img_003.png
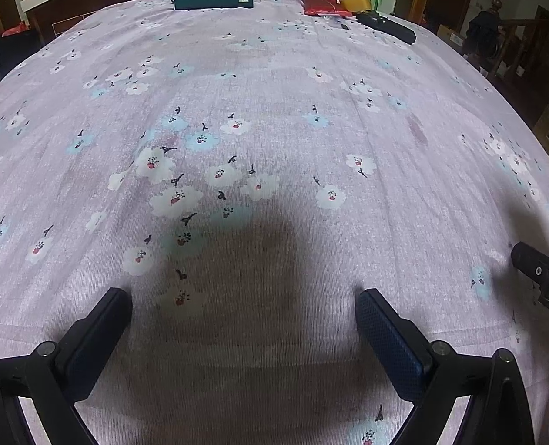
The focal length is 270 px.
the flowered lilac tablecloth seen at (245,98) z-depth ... 19 centimeters.
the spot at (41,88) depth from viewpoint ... 20 centimeters.
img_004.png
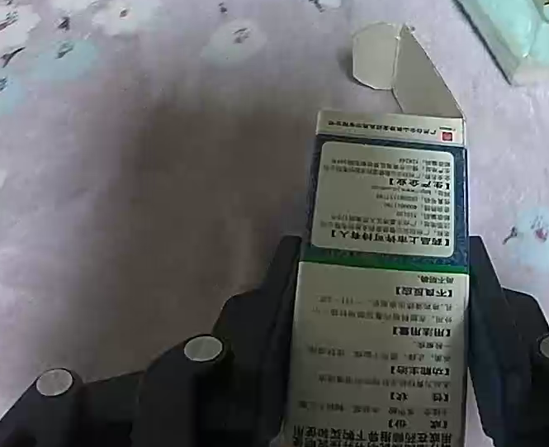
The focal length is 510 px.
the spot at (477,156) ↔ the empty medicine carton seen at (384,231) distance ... 7 centimeters.
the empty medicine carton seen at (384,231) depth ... 10 centimeters.
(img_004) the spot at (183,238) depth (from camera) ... 14 centimeters.
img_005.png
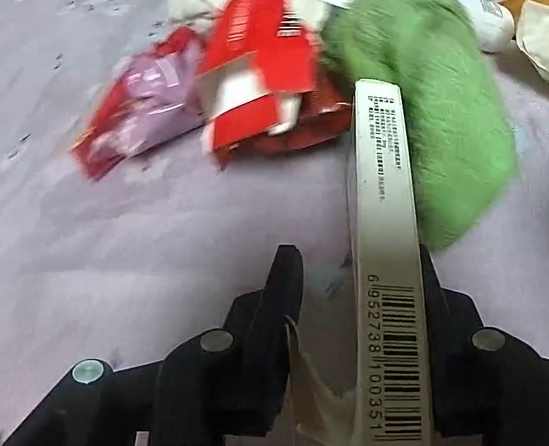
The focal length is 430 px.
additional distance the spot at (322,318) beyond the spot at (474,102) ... 3 centimeters.
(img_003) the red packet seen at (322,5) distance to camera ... 38 centimeters.
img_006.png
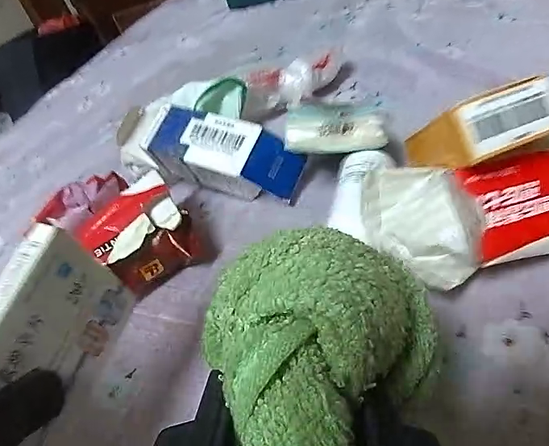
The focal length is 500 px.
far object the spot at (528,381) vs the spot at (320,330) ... The spot at (528,381).
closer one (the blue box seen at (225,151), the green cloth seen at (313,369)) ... The green cloth.
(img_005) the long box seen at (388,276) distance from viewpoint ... 9 centimeters.
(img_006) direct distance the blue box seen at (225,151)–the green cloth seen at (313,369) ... 21 centimeters.
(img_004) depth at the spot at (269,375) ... 9 centimeters.
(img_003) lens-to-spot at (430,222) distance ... 15 centimeters.
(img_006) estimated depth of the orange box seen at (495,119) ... 17 centimeters.
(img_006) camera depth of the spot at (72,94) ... 67 centimeters.
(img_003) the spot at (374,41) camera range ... 32 centimeters.
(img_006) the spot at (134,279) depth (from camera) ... 27 centimeters.
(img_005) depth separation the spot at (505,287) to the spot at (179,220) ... 4 centimeters.
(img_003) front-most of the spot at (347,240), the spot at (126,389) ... The spot at (126,389).
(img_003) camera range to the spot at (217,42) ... 26 centimeters.
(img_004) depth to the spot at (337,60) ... 16 centimeters.
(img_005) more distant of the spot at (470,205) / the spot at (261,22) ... The spot at (261,22).
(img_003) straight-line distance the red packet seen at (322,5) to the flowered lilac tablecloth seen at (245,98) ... 38 centimeters.
